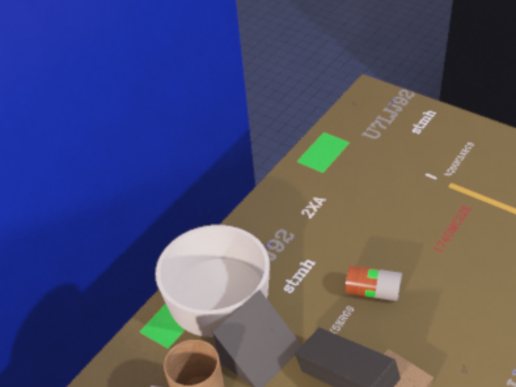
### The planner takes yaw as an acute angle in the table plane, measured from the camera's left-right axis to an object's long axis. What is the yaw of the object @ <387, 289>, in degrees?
roughly 15°

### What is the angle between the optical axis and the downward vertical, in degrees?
roughly 45°

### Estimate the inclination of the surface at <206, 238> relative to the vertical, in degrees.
roughly 5°

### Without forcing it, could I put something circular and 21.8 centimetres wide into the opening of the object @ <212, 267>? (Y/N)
N

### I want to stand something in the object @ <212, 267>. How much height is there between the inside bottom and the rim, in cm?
roughly 5.0 centimetres

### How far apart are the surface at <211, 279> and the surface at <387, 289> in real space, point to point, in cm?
roughly 21.1 centimetres

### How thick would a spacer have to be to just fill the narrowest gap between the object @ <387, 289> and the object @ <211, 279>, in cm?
roughly 8.9 centimetres

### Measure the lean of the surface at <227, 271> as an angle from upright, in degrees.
roughly 90°

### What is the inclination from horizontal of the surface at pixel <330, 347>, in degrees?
roughly 18°

